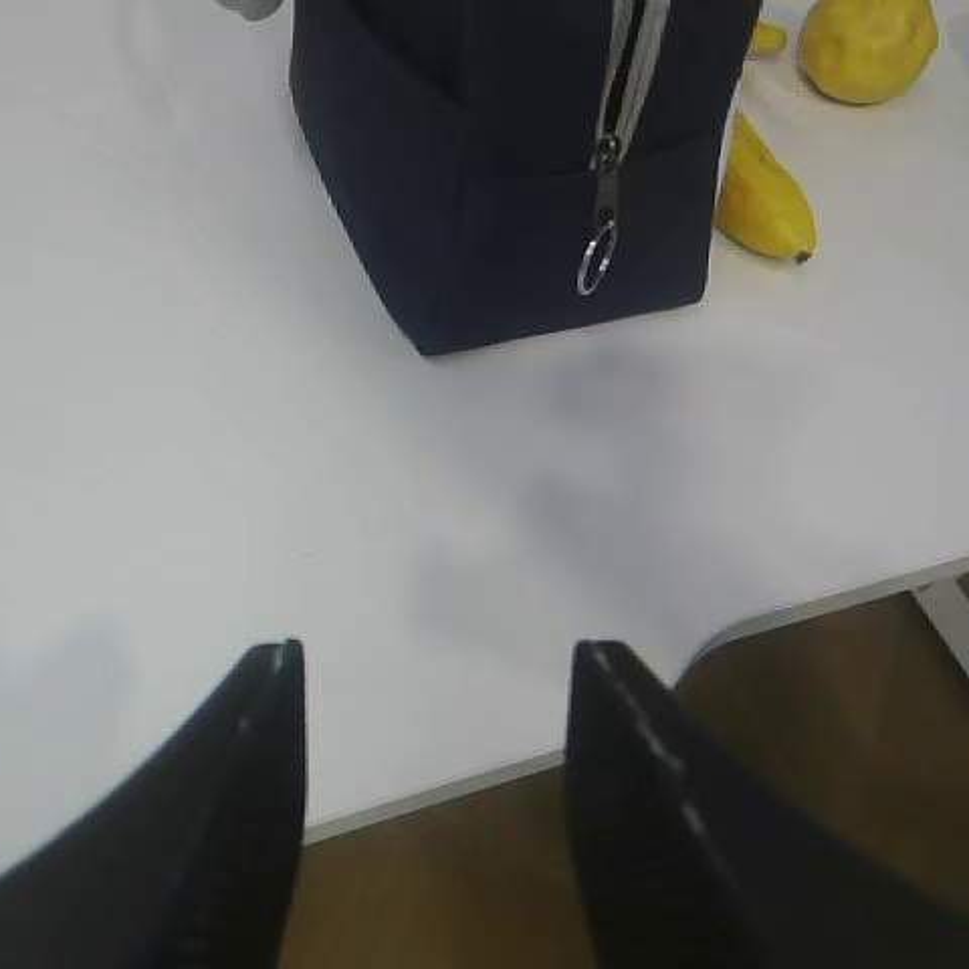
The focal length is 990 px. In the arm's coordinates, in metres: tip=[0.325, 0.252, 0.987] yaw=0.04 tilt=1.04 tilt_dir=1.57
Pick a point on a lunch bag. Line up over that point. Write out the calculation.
Lunch bag: pixel (515, 152)
Going straight down, the gripper lands: below the image
Gap right in the image ≈ 0.037 m
Gap up in the image ≈ 0.260 m
Image right, in the arm's axes = (cos(yaw), sin(yaw)) = (cos(0.04), sin(0.04)) = (0.999, 0.040)
Image up, in the arm's axes = (-sin(yaw), cos(yaw)) = (-0.040, 0.999)
Move = gap right · image right + gap up · image up = 0.037 · (0.999, 0.040) + 0.260 · (-0.040, 0.999) = (0.027, 0.261) m
New position = tip + move = (0.325, 0.252) + (0.027, 0.261) = (0.352, 0.513) m
Distance to move = √(0.027² + 0.261²) = 0.262 m
Lined up before moving (within 0.02 m)? 0.262 ≥ 0.02, so no
